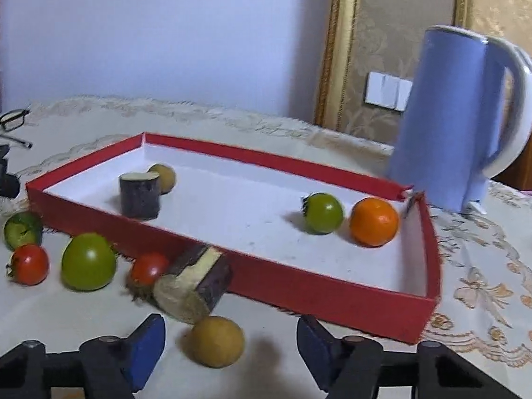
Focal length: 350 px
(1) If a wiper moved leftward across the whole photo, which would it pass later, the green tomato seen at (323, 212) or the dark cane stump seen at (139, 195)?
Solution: the dark cane stump
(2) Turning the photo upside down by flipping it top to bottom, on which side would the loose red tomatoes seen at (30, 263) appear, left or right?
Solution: left
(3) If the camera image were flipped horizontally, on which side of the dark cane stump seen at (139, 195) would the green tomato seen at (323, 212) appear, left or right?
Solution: left
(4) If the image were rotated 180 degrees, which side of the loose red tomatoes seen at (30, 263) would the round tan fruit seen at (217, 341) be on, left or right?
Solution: left
